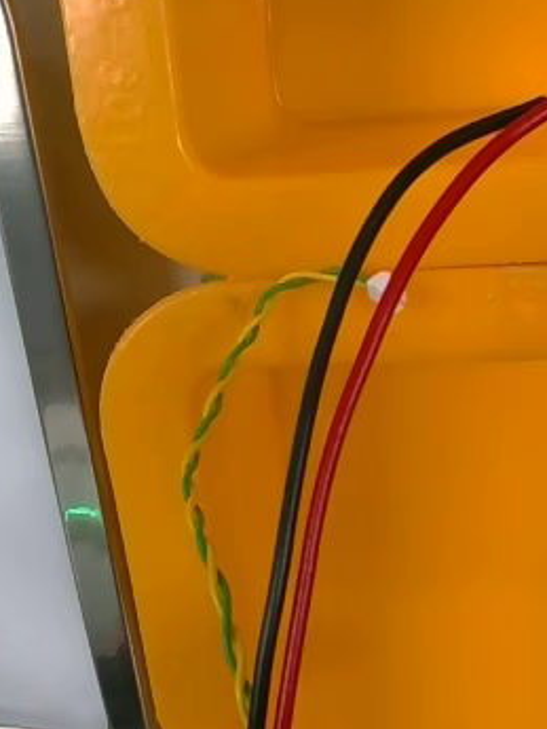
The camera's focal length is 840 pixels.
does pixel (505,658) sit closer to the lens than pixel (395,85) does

no

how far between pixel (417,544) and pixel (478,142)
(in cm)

12.2 cm

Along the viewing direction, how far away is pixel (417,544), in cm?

21.9 cm

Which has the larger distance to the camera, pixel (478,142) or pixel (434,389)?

pixel (434,389)

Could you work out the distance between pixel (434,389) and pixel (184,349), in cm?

8.4 cm

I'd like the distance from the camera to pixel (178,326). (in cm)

14.1 cm

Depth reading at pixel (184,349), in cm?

14.3 cm

